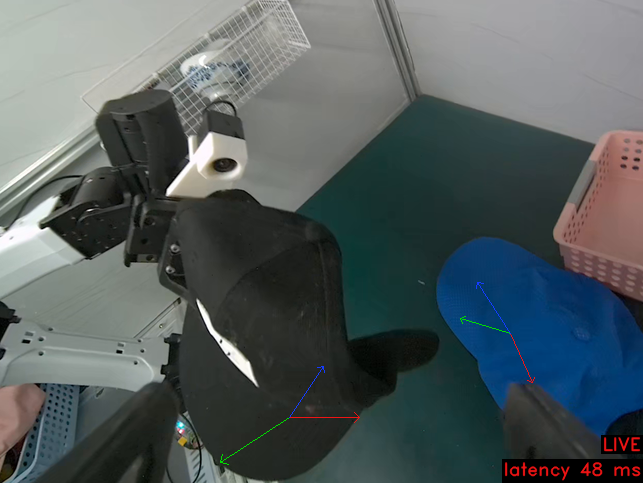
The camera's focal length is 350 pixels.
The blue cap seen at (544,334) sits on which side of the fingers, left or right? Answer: right
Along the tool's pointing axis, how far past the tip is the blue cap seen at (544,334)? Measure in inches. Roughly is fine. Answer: 9 in
